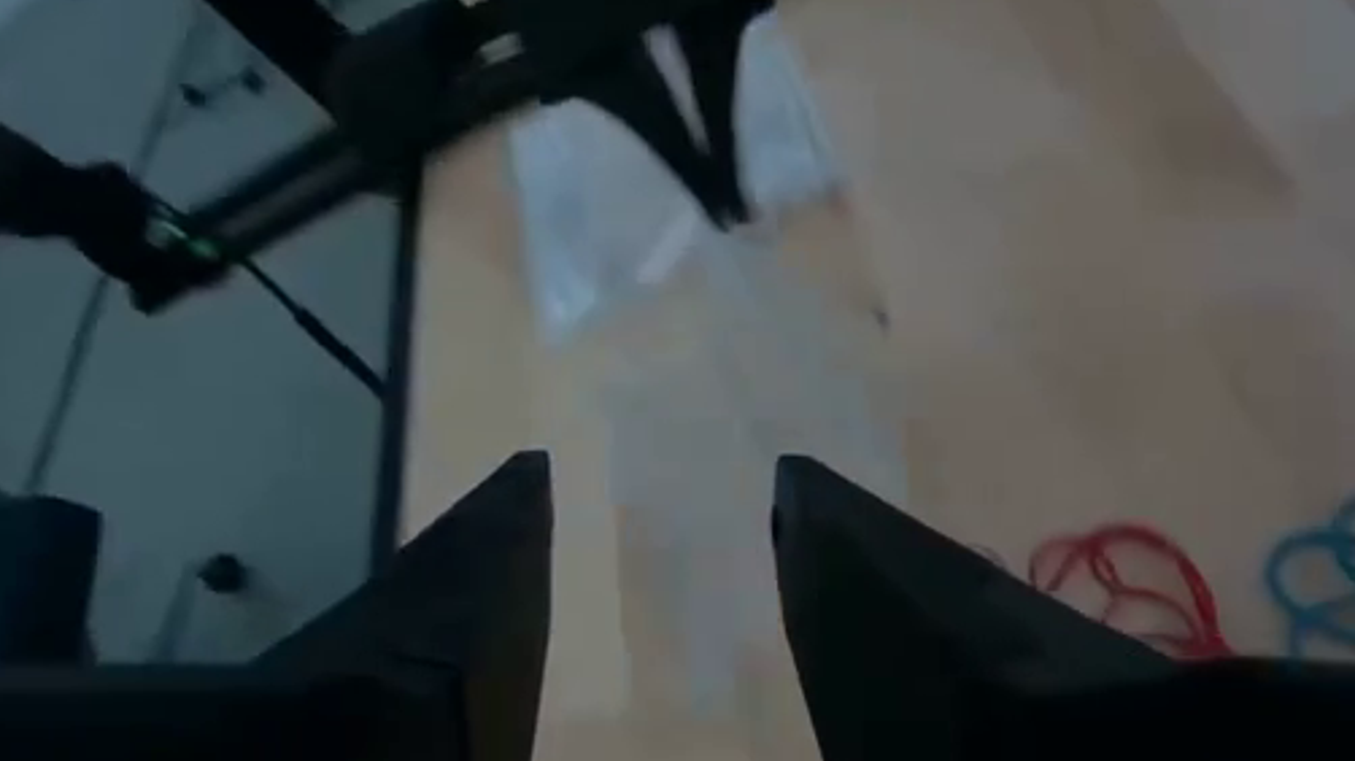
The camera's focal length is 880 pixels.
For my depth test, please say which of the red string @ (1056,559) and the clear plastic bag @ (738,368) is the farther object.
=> clear plastic bag
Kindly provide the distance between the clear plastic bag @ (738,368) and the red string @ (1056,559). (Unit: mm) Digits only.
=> 136
